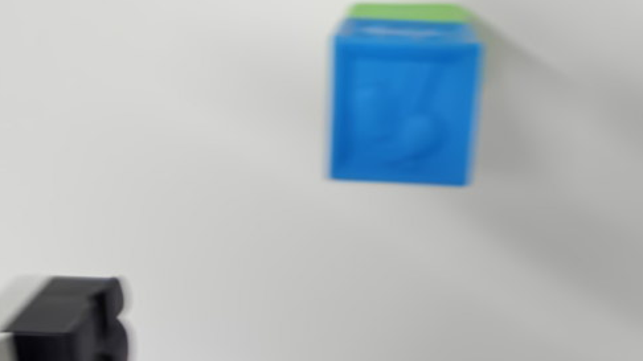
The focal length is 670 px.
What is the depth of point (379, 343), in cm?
38.5
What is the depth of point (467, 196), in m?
0.360
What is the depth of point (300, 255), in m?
0.370
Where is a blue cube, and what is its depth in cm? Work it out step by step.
Position in the image: (405, 60)
Opposite edges: (333, 90), (480, 97)
Apparent size = √((480 - 333)² + (97 - 90)²) = 147 px
Physical size ≈ 5.2 cm
Depth = focal length × physical size / apparent size = 670 × 5.2 / 147 = 23.7 cm
